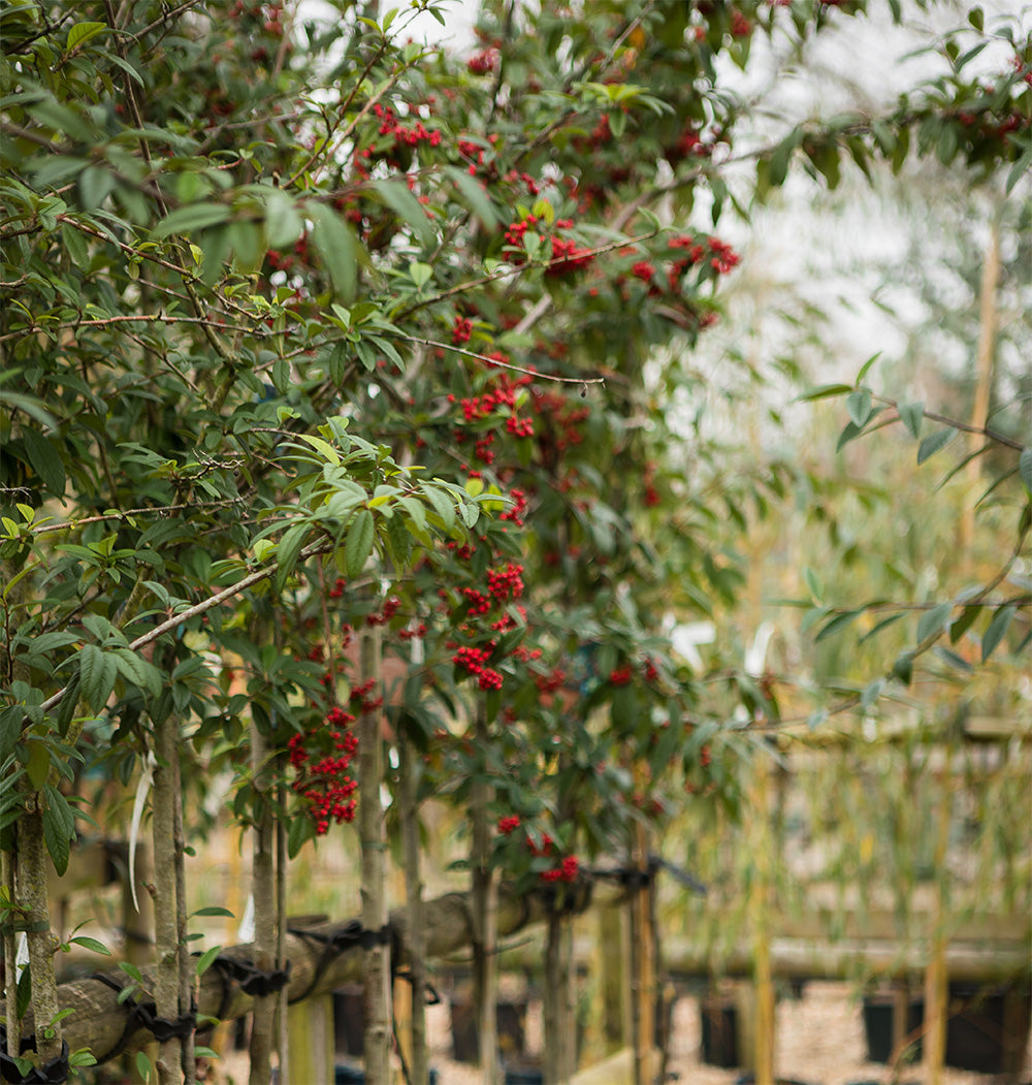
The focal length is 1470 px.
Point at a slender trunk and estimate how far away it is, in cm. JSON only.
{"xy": [37, 927], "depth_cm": 154.6}
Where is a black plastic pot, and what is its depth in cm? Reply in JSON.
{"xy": [471, 1030], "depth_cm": 468.4}
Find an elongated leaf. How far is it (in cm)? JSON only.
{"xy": [335, 248], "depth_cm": 116.6}
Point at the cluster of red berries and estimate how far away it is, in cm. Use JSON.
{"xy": [325, 769], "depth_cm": 172.3}
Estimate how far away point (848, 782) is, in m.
3.394
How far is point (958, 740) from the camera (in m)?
3.164
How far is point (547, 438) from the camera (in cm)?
238.5
